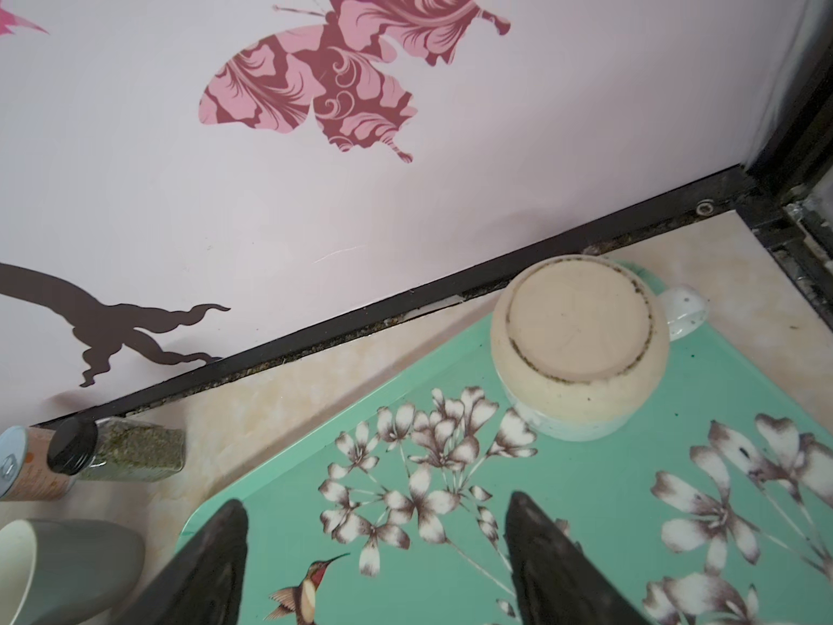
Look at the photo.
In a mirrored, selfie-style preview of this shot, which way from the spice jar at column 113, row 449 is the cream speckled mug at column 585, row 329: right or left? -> Left.
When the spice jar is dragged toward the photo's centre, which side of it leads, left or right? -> Right.
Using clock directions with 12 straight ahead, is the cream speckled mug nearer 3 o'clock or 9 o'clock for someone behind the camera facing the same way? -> 3 o'clock.
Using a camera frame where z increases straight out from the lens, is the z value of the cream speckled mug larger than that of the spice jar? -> No.
